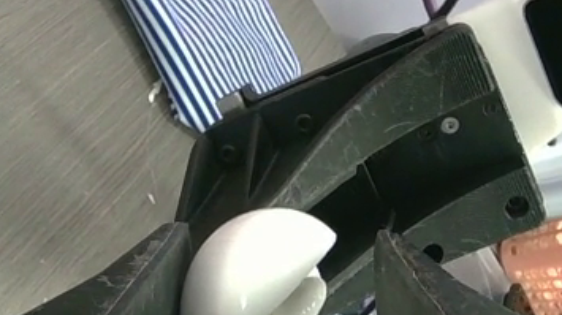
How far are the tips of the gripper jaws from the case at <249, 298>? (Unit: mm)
Something like 26 mm.
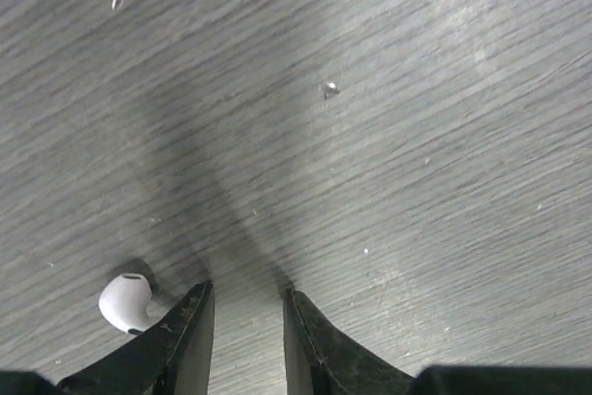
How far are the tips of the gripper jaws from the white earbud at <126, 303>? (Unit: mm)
Something like 37 mm.
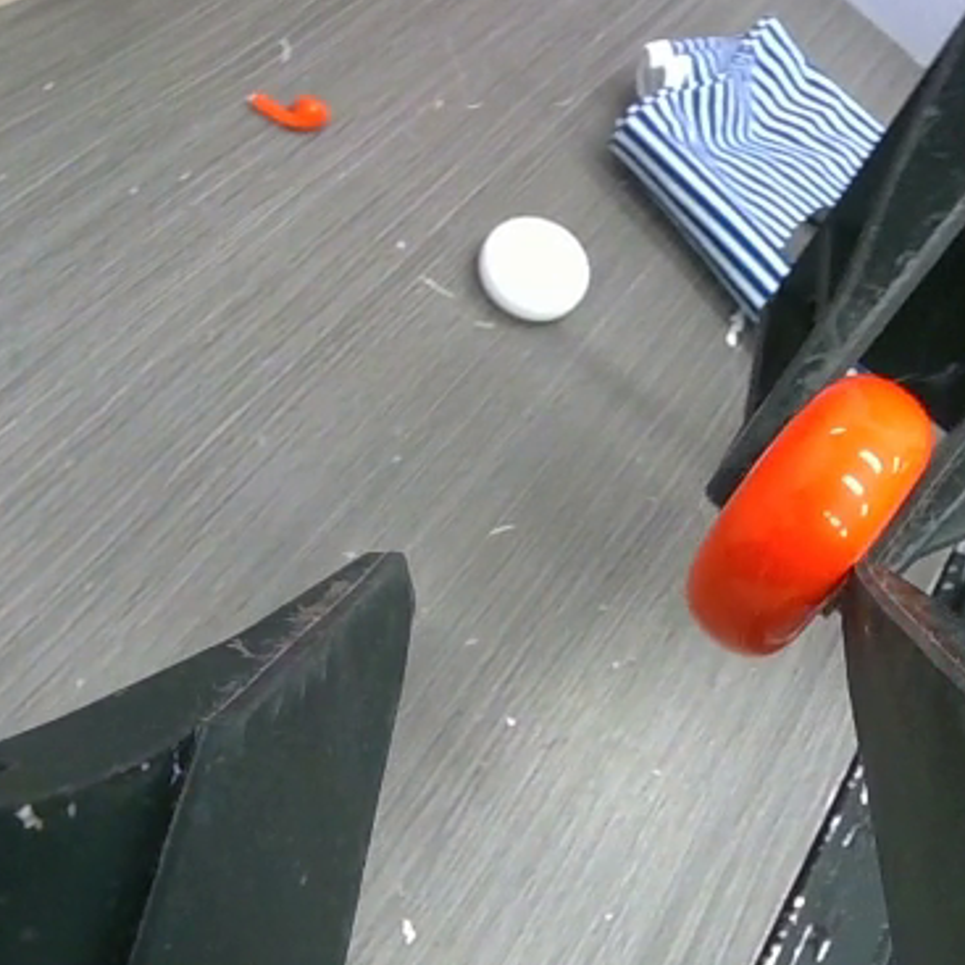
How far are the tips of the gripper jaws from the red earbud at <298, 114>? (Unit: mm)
Something like 377 mm.
